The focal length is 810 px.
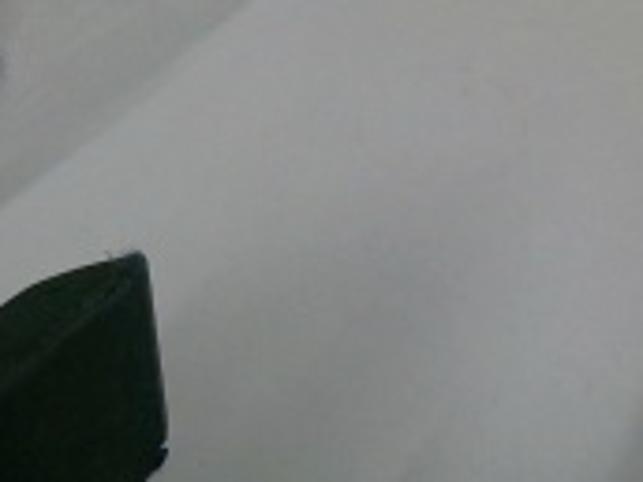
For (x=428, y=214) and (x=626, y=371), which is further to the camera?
(x=428, y=214)

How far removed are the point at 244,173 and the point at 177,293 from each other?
3.2 cm

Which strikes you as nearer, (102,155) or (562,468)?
(562,468)

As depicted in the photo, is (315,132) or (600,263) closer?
(600,263)

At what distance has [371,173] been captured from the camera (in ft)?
0.600

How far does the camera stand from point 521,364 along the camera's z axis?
153 mm

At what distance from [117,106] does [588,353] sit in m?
0.121

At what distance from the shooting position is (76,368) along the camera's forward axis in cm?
7.8

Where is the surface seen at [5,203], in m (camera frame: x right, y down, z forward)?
(-0.064, -0.008, 0.185)

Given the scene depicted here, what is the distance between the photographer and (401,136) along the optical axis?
189 mm

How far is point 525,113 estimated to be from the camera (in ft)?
0.627

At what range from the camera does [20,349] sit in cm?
7.5

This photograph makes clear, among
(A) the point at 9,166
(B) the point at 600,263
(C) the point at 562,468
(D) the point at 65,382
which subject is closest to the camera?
(D) the point at 65,382

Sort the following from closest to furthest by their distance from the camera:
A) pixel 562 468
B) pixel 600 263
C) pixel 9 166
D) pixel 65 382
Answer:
pixel 65 382
pixel 562 468
pixel 600 263
pixel 9 166

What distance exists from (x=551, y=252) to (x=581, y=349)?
0.077 ft

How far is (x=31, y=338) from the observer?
3.01 inches

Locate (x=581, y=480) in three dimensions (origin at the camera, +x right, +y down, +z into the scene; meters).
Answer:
(0.046, 0.043, 0.139)

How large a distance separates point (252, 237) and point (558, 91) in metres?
0.083

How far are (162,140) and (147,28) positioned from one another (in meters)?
0.039

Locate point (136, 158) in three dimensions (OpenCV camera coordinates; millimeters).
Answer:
(-39, -18, 189)

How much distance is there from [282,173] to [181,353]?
0.153 ft

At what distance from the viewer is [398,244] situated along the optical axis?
17.1cm

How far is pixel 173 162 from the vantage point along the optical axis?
7.41 inches
